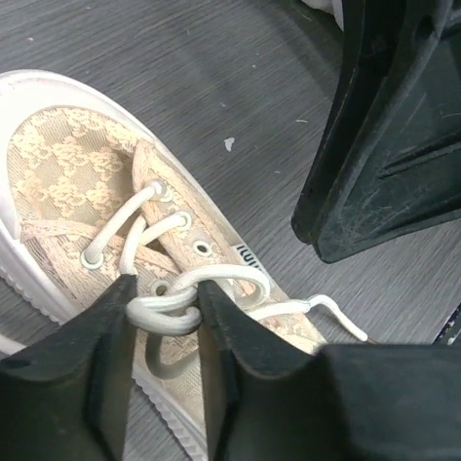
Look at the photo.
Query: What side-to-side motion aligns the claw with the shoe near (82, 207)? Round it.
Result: About 4 cm left, I think.
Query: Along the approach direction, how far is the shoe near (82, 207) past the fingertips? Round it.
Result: 5 cm.
